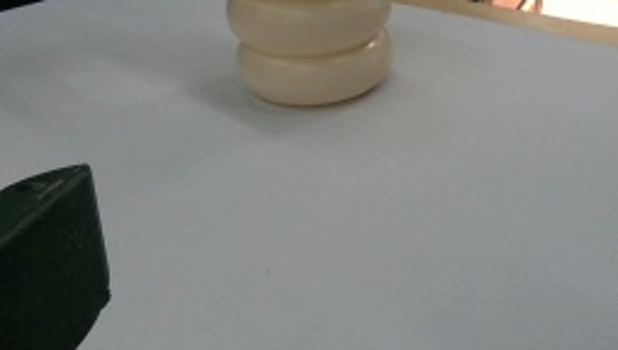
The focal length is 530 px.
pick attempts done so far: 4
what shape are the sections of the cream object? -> rounded, like stacked rings
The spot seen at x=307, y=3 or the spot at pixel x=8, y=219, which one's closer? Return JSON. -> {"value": "spot at pixel x=8, y=219"}
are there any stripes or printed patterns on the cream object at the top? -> no, it looks plain and smooth with no printed pattern.
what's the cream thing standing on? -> a flat, pale grey surface
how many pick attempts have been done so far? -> 4 pick attempts have been done so far.
